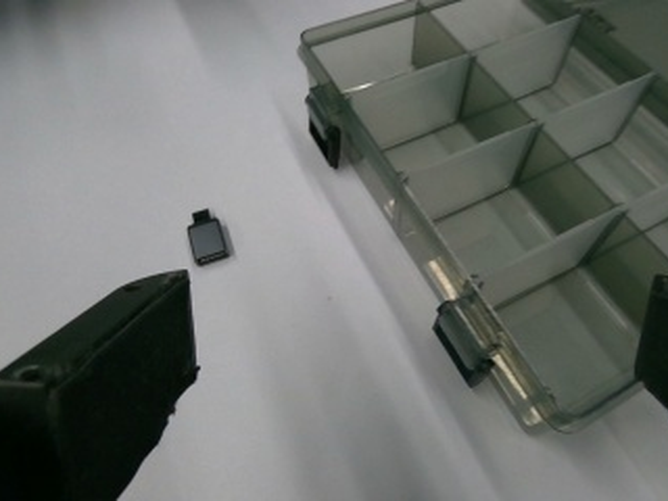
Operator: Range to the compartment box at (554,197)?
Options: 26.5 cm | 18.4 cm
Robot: 18.4 cm
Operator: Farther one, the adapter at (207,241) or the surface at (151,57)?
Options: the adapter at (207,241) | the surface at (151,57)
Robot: the surface at (151,57)
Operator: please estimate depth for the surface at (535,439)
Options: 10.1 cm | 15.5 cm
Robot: 15.5 cm
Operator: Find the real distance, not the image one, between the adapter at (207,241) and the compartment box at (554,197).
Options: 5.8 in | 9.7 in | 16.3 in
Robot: 5.8 in
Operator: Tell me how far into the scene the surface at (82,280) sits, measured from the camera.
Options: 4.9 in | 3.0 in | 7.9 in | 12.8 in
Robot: 7.9 in
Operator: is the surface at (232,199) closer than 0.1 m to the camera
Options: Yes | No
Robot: No
